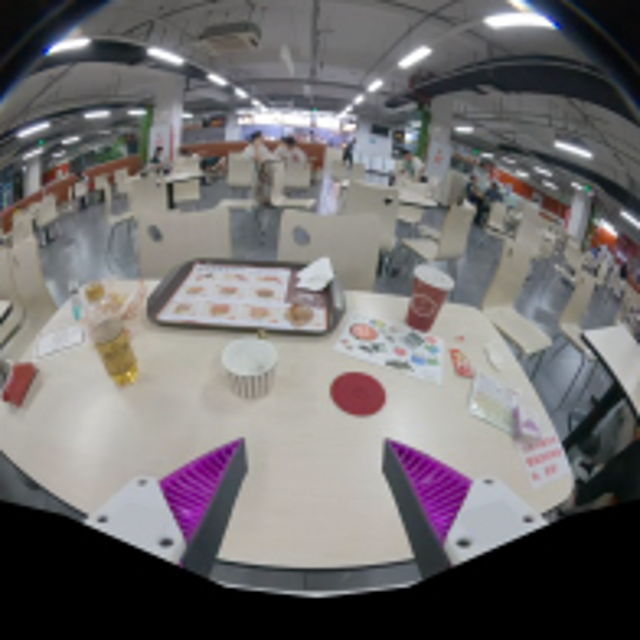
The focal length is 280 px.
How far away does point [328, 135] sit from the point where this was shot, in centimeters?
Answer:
629.0
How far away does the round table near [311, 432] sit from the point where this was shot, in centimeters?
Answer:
38.1
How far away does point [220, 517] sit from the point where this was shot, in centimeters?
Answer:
8.2
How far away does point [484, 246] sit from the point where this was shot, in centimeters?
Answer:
441.7
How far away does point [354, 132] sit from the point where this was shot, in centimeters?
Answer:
621.0
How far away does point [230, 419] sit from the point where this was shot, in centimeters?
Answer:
38.0
